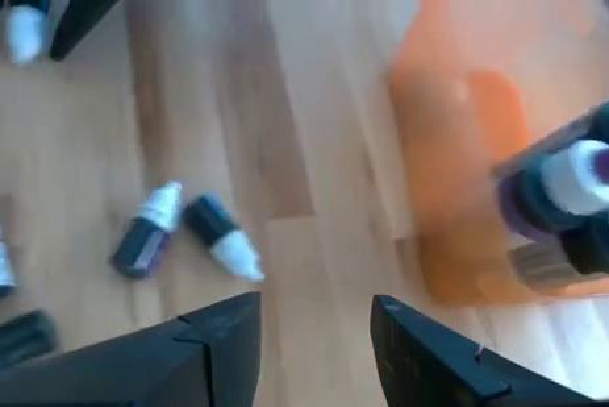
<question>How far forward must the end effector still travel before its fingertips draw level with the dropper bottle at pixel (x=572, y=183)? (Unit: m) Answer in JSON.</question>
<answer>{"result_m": 0.065}</answer>
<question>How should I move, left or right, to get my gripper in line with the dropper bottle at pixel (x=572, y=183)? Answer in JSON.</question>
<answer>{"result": "right"}</answer>
